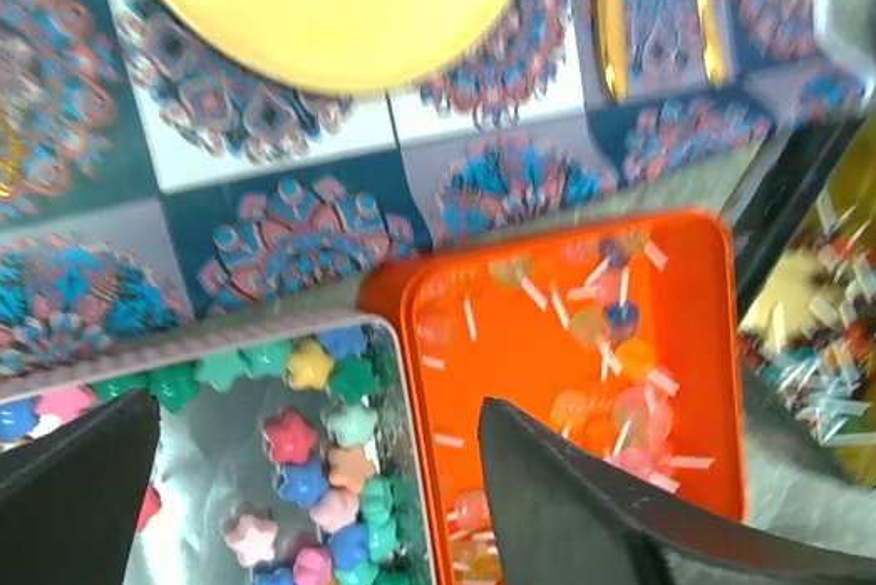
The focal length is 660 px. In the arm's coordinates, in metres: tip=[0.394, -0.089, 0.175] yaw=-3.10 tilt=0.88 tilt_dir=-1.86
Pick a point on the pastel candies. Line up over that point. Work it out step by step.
Pastel candies: pixel (315, 547)
Where the gripper would land: (223, 357)
Offset right in the image ≈ 0.051 m
Offset up in the image ≈ -0.098 m
Image right, in the arm's axes = (cos(yaw), sin(yaw)) = (cos(-3.10), sin(-3.10)) = (-0.999, -0.042)
Image up, in the arm's axes = (-sin(yaw), cos(yaw)) = (0.042, -0.999)
Move = offset right * image right + offset up * image up = 0.051 * (-0.999, -0.042) + (-0.098) * (0.042, -0.999) = (-0.055, 0.096) m
Goal = tip + move = (0.394, -0.089) + (-0.055, 0.096) = (0.339, 0.007) m
Length of the move = sqrt((-0.055)^2 + 0.096^2) = 0.111 m
Already lined up (within 0.02 m)? 0.111 >= 0.02, so no
